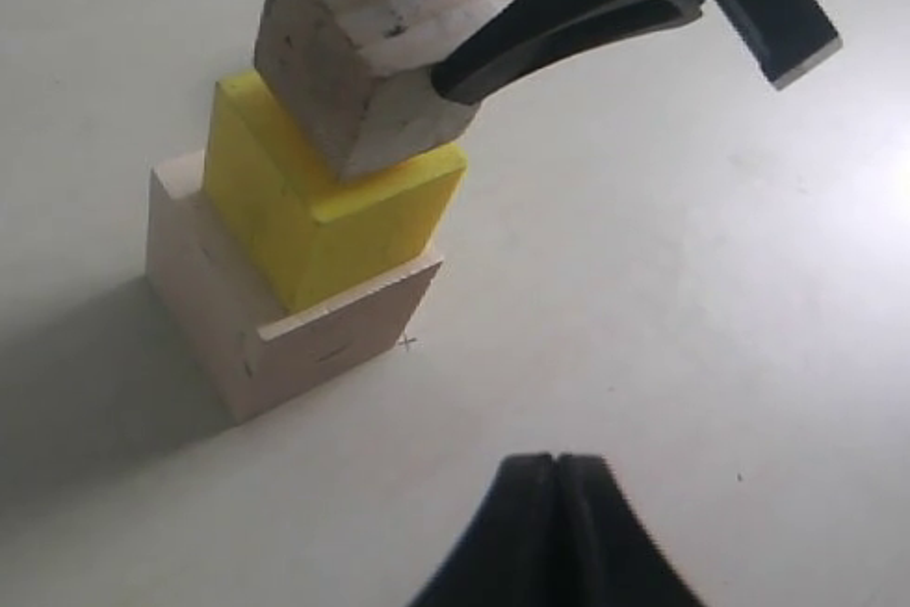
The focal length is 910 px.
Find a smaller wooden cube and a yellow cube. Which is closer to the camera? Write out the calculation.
Smaller wooden cube: pixel (262, 353), depth ≈ 32.0 cm
Yellow cube: pixel (320, 236), depth ≈ 28.1 cm
Depths: 28.1 < 32.0
Closer: yellow cube
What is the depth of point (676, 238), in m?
0.515
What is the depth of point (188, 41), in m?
0.455
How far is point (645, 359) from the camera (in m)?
0.466
